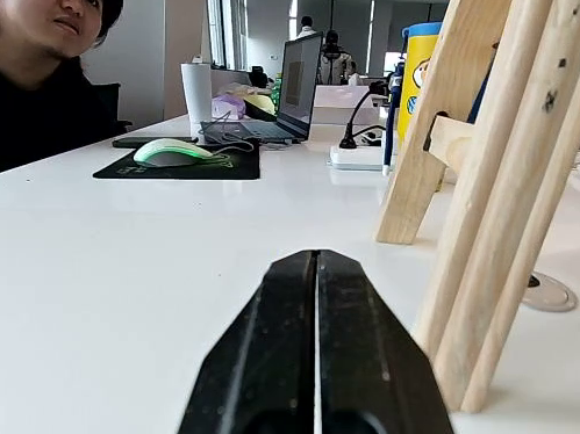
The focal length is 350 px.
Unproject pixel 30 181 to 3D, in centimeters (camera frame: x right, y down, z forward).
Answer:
(-36.4, -4.9, 52.5)

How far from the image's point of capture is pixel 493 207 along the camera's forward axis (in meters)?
0.130

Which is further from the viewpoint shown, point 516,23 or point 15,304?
point 15,304

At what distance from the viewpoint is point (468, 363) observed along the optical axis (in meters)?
0.142

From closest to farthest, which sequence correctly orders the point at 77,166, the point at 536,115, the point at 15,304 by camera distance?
the point at 536,115 → the point at 15,304 → the point at 77,166

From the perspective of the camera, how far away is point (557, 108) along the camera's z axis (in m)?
0.120

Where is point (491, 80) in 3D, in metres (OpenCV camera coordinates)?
(0.076, -0.052, 0.132)

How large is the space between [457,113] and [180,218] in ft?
0.925

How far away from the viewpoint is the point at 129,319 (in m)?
0.219

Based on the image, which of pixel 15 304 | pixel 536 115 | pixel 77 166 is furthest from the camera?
pixel 77 166

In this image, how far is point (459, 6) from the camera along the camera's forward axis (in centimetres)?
22.5

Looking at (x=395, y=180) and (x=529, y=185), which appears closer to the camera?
(x=529, y=185)

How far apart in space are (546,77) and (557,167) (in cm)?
3.2

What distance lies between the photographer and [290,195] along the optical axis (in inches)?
18.59

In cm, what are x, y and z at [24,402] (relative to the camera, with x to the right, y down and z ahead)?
(-11.9, 8.3, 16.1)

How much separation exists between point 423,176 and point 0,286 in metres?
0.320

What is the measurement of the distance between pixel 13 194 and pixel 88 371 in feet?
1.254

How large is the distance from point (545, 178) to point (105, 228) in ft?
1.178

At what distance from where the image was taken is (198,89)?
3.666 ft

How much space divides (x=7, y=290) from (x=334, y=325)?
0.274 metres

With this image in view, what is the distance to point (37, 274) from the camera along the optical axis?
0.270m

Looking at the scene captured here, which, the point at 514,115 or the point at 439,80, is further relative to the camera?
the point at 439,80

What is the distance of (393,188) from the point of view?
291 millimetres
